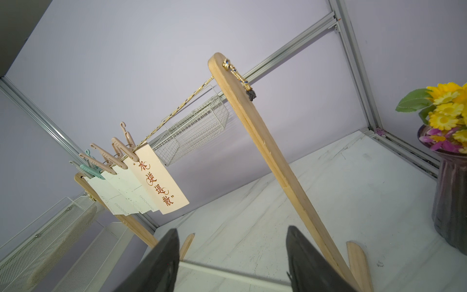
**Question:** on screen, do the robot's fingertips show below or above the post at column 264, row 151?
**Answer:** below

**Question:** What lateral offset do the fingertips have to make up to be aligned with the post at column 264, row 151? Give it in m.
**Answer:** 0.040 metres right

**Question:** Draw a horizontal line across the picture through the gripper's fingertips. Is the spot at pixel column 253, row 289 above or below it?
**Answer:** below

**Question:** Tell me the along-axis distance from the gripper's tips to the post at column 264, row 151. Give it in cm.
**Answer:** 11.2 centimetres

